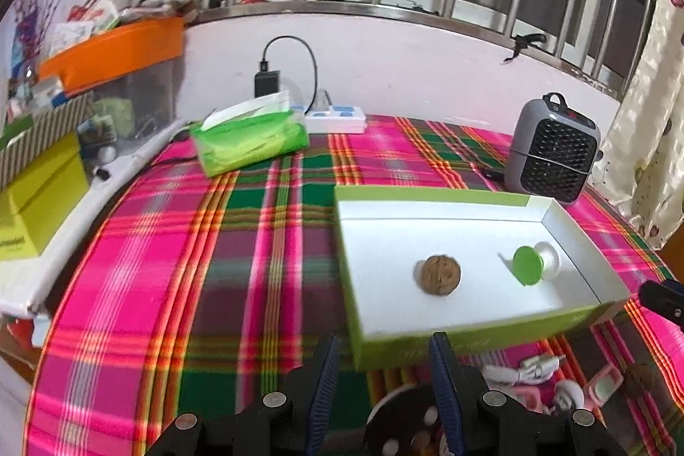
### On a slide of this picture viewed from its printed side, which way from the white power strip is the grey fan heater, right or left?
Right

### For a viewer looking at a mirror reflection of this photo, which item sits on the right-hand side, the green tissue pack or the brown walnut?
The green tissue pack

### Would a rightward swipe starting at the green tissue pack, as seen by the camera, head toward the brown walnut?
Yes

### If this photo were cut into a left photo and a right photo, which one, right or left, would the pink case near (x=604, y=384) mostly be missing from?
Left

